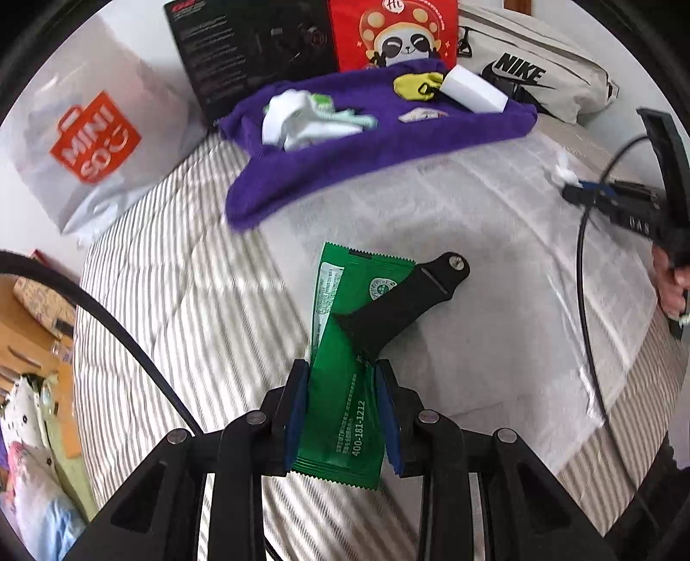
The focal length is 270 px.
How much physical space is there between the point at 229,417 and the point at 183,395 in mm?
38

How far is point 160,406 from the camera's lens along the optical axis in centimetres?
13.5

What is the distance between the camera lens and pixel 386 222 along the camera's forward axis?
0.178 metres

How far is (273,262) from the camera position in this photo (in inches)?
6.84

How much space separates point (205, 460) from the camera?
2.47 inches

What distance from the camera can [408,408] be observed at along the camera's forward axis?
83 mm

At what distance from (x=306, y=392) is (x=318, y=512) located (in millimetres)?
66

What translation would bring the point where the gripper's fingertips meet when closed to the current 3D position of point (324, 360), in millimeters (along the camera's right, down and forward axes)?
(-7, -7, -12)

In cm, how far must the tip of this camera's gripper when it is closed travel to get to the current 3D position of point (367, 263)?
6.1

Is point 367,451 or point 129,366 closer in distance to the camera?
point 367,451

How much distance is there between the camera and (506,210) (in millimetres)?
173

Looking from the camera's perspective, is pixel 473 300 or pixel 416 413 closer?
pixel 416 413

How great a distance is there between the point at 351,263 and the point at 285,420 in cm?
9.6

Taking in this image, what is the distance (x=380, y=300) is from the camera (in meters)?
0.136

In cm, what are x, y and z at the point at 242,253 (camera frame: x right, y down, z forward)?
(-7.2, -3.3, 18.1)

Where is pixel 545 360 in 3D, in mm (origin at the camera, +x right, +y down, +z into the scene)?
(120, 36, 119)

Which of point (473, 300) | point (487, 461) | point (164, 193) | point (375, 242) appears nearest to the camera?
point (487, 461)

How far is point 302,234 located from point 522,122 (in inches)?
11.83

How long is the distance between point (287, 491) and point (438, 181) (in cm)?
24.1

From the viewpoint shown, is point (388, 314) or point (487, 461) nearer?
point (487, 461)

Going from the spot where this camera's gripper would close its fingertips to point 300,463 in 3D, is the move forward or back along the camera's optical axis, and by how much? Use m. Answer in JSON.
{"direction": "back", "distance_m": 0.034}

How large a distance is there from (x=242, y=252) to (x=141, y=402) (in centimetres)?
13.5

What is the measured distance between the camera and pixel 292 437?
0.079 m

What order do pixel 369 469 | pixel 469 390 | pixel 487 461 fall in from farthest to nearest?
pixel 469 390 > pixel 369 469 > pixel 487 461

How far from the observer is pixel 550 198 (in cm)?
17.8

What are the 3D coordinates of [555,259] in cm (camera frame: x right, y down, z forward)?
(16.0, -3.0, 14.8)

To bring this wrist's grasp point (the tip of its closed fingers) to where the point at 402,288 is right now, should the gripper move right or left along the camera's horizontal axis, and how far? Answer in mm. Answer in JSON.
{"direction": "right", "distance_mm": 33}
